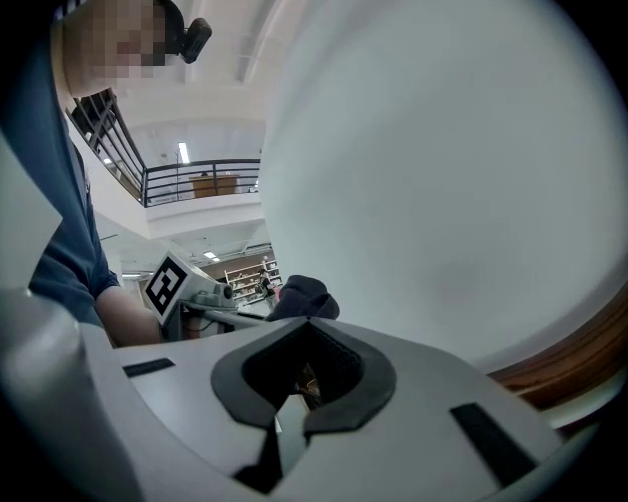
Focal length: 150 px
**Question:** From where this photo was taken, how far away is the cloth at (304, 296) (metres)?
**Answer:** Around 0.156 m.

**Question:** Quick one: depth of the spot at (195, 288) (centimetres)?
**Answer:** I'd estimate 13.6 cm.

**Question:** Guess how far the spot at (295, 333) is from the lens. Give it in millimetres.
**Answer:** That's 86 mm.

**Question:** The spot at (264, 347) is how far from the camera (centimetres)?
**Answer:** It's 6.5 cm away.

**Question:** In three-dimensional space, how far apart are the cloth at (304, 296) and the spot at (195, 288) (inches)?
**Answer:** That's roughly 4.7 in.

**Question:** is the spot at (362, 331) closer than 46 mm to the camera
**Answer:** No.

